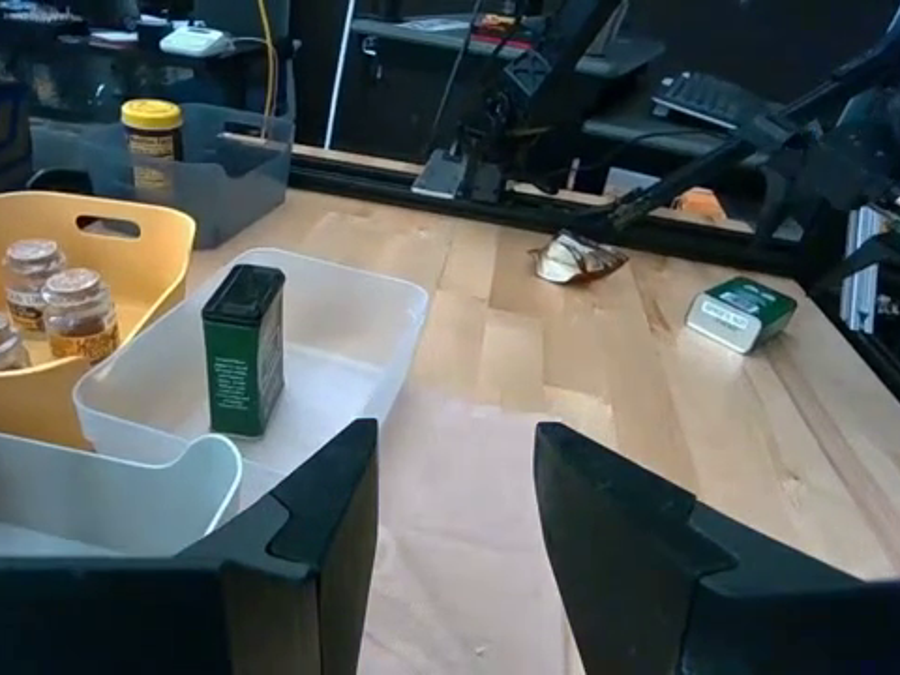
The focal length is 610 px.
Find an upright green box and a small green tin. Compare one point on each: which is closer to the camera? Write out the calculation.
Upright green box: pixel (244, 351), depth ≈ 31.3 cm
Small green tin: pixel (741, 310), depth ≈ 50.4 cm
Compare the depths: 31.3 < 50.4
Closer: upright green box
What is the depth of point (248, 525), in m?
0.067
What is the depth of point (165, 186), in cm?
52.8
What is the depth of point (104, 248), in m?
0.439
